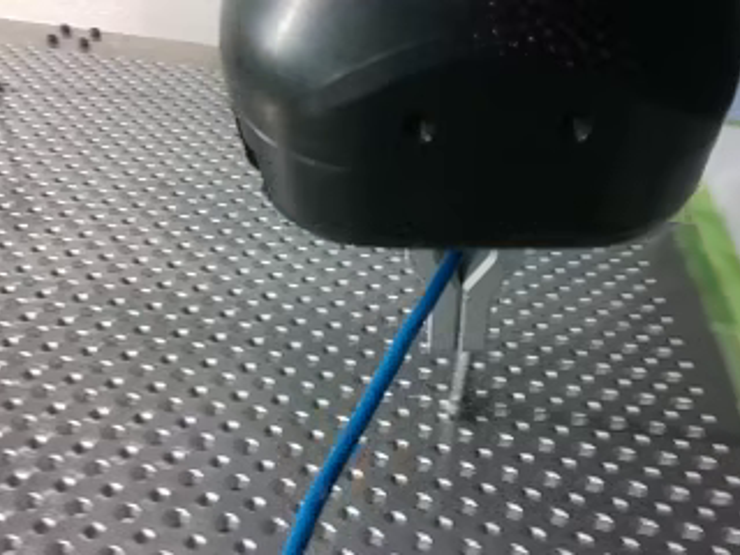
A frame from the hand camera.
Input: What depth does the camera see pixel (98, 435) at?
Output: 12.7 inches from the camera.
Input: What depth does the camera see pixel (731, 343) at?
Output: 16.2 inches from the camera.
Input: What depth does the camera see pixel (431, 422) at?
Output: 13.5 inches from the camera.
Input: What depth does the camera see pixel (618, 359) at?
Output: 15.5 inches from the camera.
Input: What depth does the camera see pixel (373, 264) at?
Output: 17.6 inches from the camera.
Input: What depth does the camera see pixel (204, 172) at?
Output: 20.6 inches from the camera.
